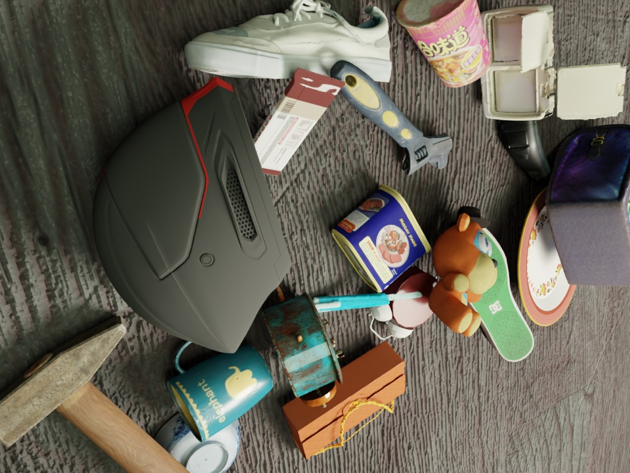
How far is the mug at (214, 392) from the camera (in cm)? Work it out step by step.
Edges: (175, 405), (258, 351)
True size across the line of sight: about 11.7 cm
Size in pixels = sqrt((258 - 175)^2 + (405 - 351)^2) = 99 px
Focal length: about 600 px
Depth = focal length * true size / size in pixels = 600 * 11.7 / 99 = 70.9 cm
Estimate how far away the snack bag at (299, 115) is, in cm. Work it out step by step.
Edges: (333, 78), (264, 173)
True size across the line of sight: about 12.5 cm
Size in pixels = sqrt((333 - 264)^2 + (173 - 78)^2) = 117 px
Depth = focal length * true size / size in pixels = 600 * 12.5 / 117 = 64.1 cm
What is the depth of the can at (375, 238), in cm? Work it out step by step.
Edges: (350, 263), (412, 211)
True size across the line of sight: about 10.6 cm
Size in pixels = sqrt((412 - 350)^2 + (263 - 211)^2) = 81 px
Depth = focal length * true size / size in pixels = 600 * 10.6 / 81 = 78.5 cm
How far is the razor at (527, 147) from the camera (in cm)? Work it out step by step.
Edges: (519, 120), (535, 181)
True size across the line of sight: about 9.4 cm
Size in pixels = sqrt((535 - 519)^2 + (181 - 120)^2) = 63 px
Depth = focal length * true size / size in pixels = 600 * 9.4 / 63 = 89.5 cm
